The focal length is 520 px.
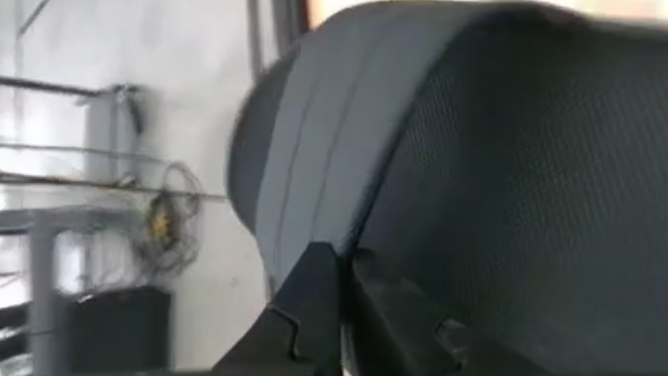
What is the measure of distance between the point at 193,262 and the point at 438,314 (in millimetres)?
2330

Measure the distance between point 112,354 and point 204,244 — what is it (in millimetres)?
645

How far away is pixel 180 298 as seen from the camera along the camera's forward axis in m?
2.363

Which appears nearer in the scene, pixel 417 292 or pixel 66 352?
pixel 417 292

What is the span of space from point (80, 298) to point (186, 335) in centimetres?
49.2

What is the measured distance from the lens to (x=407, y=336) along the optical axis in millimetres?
69

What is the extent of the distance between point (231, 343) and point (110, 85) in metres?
1.590

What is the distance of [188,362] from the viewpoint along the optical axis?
230.7cm

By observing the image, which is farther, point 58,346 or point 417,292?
point 58,346

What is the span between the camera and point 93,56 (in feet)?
10.451

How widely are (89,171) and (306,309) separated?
10.093 feet

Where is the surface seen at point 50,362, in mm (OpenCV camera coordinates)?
(-1235, 757, 2155)

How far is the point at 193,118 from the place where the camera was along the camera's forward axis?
2.319 meters

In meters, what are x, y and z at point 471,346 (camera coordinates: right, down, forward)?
(0.017, 0.020, 0.066)

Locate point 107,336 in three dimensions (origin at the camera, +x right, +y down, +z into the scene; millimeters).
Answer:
(-1006, 659, 2219)

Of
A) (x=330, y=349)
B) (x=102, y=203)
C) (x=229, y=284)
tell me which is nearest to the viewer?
(x=330, y=349)

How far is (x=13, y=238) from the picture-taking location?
241.0 cm

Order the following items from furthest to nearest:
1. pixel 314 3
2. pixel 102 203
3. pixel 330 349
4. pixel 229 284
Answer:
pixel 102 203
pixel 229 284
pixel 314 3
pixel 330 349

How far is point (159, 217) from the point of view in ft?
7.965

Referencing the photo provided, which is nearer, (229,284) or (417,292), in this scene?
(417,292)

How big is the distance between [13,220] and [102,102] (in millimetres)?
784

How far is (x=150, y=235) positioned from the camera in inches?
98.28

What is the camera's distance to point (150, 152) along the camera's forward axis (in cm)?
260.0
